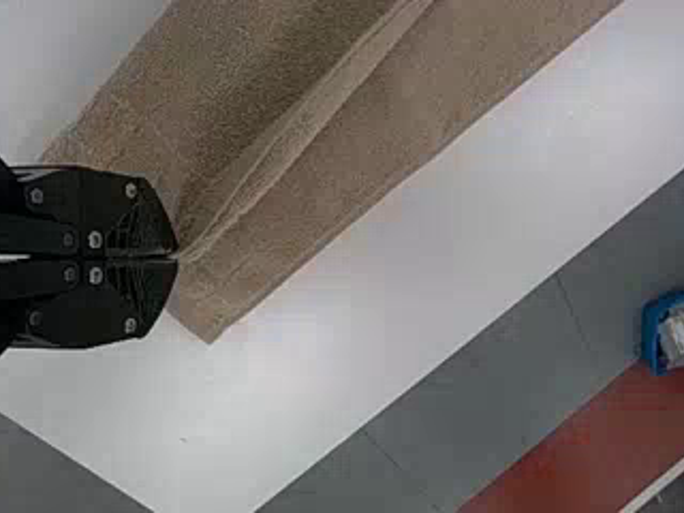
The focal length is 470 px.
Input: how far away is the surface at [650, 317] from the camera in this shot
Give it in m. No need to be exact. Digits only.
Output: 1.76
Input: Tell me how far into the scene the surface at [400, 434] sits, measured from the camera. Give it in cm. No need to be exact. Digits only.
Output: 161
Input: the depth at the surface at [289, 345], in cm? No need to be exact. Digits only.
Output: 37
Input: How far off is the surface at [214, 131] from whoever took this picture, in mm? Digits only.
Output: 284
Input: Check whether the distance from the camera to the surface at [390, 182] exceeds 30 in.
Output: no
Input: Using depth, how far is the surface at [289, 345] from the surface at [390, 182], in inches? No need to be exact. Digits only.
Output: 6
